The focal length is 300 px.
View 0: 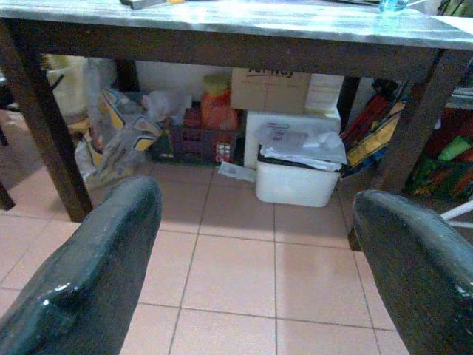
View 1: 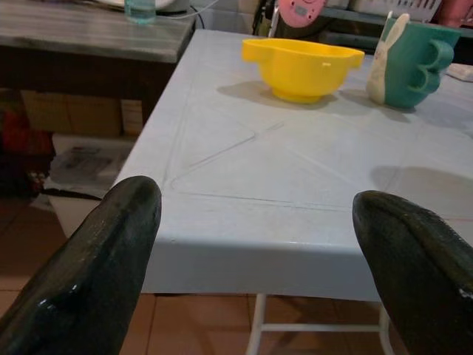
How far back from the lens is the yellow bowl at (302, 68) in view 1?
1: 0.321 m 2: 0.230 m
1
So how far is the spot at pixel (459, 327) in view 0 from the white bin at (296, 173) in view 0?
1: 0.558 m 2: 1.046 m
2
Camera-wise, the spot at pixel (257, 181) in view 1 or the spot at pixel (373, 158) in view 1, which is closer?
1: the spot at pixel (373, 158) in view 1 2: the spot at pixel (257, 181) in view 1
2
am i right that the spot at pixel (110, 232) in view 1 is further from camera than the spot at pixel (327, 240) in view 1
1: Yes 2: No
2
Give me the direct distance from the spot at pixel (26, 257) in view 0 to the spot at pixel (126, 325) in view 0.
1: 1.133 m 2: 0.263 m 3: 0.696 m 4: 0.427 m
1
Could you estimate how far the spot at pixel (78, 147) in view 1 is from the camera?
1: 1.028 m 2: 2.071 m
1
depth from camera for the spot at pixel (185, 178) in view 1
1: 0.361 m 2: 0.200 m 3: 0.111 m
2
